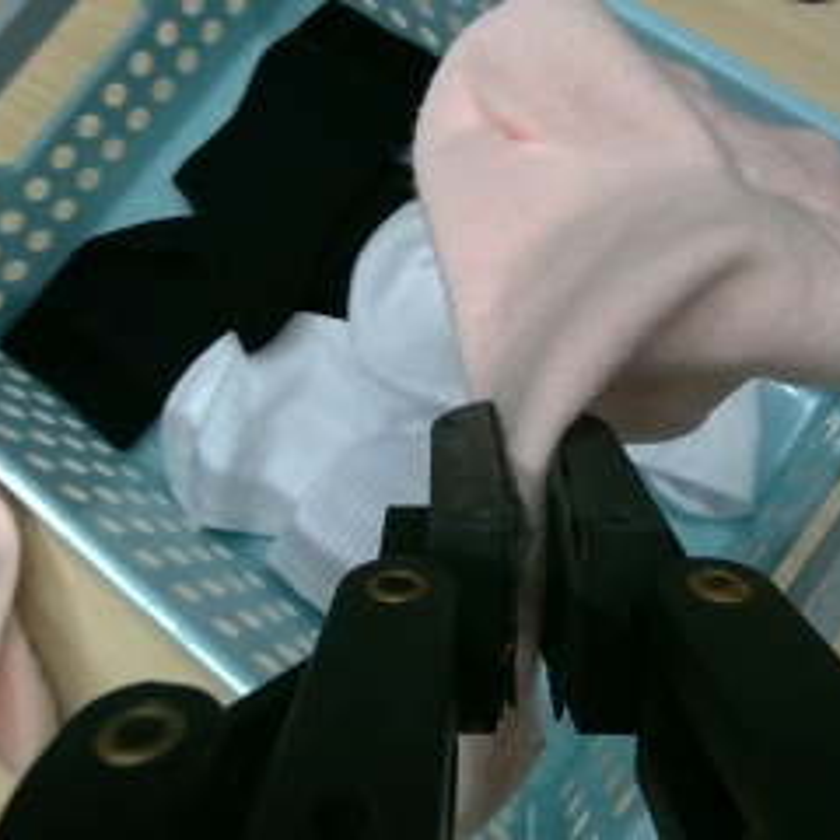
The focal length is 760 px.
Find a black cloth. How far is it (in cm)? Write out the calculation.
Location: (295, 183)
Opposite edges: (84, 414), (427, 54)
Size in the image = sqrt((427 - 84)^2 + (414 - 54)^2) = 497 px
Actual size: about 18.9 cm
Distance from the camera = focal length * actual size / size in the image = 760 * 18.9 / 497 = 28.9 cm
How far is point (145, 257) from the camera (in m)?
0.288
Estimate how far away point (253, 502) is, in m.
0.272
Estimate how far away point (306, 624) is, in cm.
24.8
